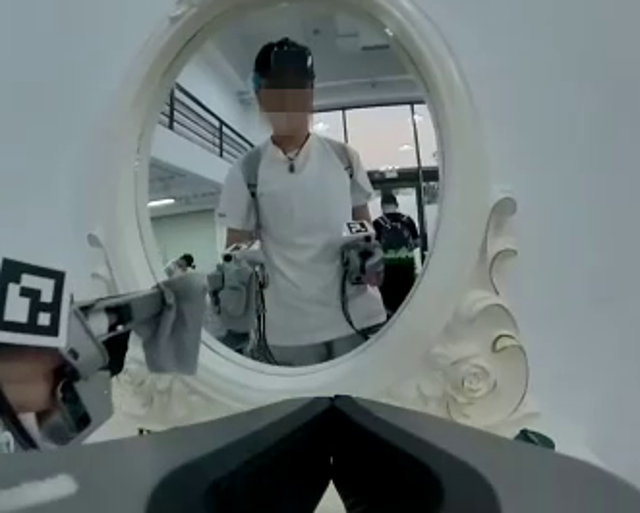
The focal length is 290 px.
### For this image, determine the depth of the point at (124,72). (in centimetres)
38.3 cm

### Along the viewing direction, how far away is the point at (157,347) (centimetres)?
29.0 cm

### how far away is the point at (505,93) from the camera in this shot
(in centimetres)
30.4 cm

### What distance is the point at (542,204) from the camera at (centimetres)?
31.0 cm

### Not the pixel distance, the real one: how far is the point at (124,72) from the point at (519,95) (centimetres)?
58.4 cm

